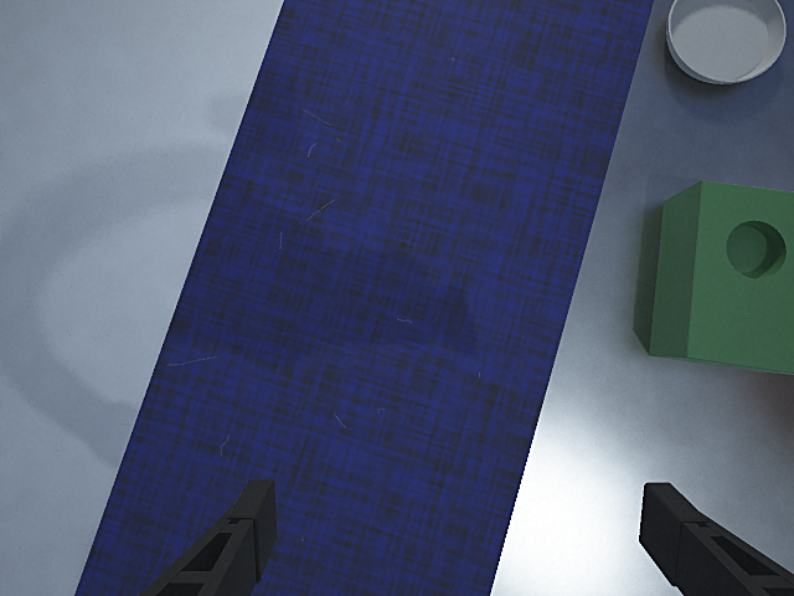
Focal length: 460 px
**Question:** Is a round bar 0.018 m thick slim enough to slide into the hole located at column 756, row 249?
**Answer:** yep

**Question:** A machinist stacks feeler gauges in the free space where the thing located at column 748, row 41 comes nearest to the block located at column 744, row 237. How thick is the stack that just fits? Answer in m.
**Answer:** 0.072

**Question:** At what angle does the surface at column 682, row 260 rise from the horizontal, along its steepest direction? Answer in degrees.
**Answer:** 90

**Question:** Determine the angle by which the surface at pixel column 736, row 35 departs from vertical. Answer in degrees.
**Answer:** 90

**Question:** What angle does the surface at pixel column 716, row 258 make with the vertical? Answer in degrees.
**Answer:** 90

